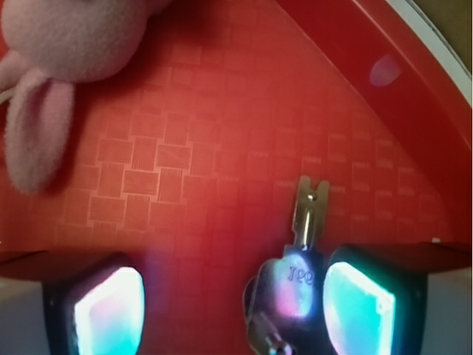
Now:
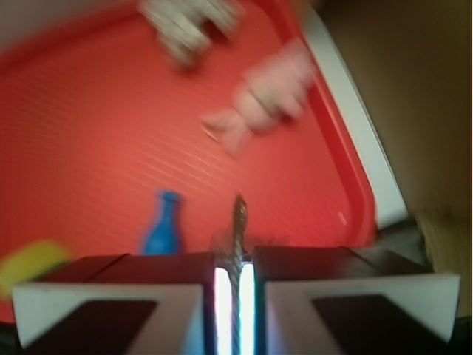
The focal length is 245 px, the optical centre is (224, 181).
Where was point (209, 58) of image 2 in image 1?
out of view
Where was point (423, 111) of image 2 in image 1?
out of view
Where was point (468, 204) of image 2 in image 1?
out of view
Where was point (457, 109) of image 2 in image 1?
out of view
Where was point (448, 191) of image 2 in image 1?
out of view
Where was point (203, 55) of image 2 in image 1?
out of view
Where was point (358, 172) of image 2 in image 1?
[445, 97]
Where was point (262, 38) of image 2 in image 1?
out of view
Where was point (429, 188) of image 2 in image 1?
out of view
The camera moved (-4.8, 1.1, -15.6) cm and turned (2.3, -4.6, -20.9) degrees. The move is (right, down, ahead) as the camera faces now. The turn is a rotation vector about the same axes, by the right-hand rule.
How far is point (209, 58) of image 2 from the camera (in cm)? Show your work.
In image 1: out of view, so can't triangulate
Depth by eye ≈ 23.5 cm
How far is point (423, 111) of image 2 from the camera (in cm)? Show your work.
In image 1: out of view, so can't triangulate
Depth by eye ≈ 18.6 cm
